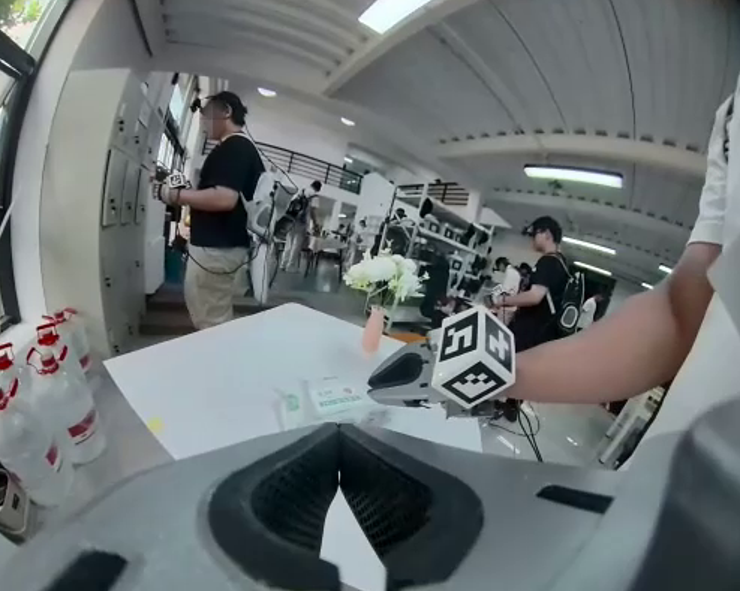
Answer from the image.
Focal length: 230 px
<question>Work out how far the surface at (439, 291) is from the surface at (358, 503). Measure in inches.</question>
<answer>134.8</answer>
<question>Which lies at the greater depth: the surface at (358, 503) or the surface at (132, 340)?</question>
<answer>surface at (132, 340)</answer>
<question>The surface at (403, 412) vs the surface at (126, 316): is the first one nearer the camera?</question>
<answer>yes</answer>
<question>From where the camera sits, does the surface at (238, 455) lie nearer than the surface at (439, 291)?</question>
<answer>yes</answer>
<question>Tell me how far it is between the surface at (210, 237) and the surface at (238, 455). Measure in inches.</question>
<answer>46.3</answer>
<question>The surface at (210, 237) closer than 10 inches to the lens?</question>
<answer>no</answer>
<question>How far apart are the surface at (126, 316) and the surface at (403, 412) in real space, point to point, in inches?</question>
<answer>75.0</answer>
